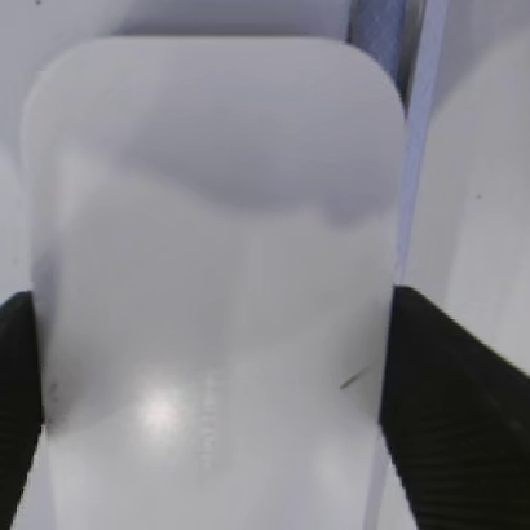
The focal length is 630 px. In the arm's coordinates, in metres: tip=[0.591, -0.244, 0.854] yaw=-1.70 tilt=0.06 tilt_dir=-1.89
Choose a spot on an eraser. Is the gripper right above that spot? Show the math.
Eraser: pixel (213, 207)
Going straight down, the gripper lands at: (210, 329)
Offset right in the image ~ 0.000 m
Offset up in the image ~ 0.029 m
Image right, in the arm's axes = (cos(yaw), sin(yaw)) = (cos(-1.70), sin(-1.70)) = (-0.129, -0.992)
Image up, in the arm's axes = (-sin(yaw), cos(yaw)) = (0.992, -0.129)
Move = offset right * image right + offset up * image up = 0.000 * (-0.129, -0.992) + 0.029 * (0.992, -0.129) = (0.029, -0.004) m
New position = tip + move = (0.591, -0.244) + (0.029, -0.004) = (0.620, -0.248) m
Length of the move = sqrt(0.029**2 + (-0.004)**2) = 0.029 m
Lined up (within 0.02 m)? 0.029 >= 0.02, so no
